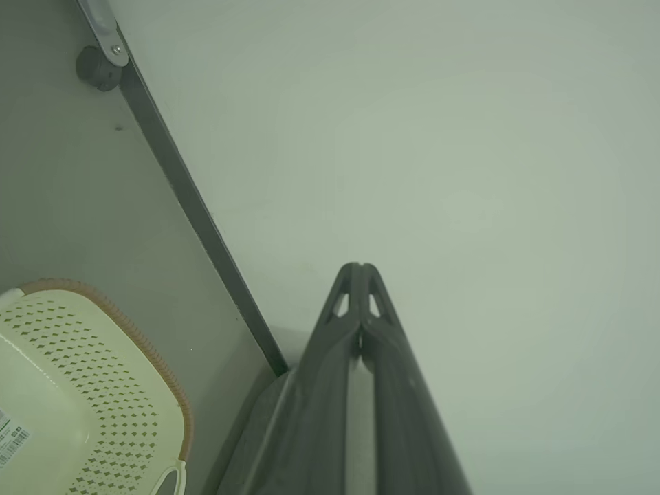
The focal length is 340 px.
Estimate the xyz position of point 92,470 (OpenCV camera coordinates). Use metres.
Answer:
(-0.311, 0.292, 0.431)

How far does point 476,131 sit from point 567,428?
2.576 ft

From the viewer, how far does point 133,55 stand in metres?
0.582

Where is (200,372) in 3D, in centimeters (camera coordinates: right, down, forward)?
(-26.2, 25.6, 68.7)

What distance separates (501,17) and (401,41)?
13.6 cm

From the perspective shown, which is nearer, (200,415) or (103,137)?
(103,137)

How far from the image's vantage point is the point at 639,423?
2.329ft

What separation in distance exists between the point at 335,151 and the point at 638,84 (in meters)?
0.449

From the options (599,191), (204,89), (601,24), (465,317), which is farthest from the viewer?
(465,317)

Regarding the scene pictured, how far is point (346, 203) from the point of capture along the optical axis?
0.625m

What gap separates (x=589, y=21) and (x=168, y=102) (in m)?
0.654

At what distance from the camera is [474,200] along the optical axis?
567mm

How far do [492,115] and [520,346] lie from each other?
1.591 feet

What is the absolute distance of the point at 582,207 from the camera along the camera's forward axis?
524 millimetres

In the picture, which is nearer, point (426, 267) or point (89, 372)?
point (89, 372)

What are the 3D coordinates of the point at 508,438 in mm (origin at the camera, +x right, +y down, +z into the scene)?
(478, 512, 832)

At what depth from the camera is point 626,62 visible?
1.378 feet

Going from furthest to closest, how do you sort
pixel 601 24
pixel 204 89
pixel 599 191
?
1. pixel 204 89
2. pixel 599 191
3. pixel 601 24

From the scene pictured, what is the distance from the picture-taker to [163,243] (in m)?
0.654

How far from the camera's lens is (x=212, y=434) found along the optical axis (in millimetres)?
682

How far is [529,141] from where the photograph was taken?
0.502 m

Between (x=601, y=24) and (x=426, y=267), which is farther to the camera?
(x=426, y=267)

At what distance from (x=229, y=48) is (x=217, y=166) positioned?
0.649ft
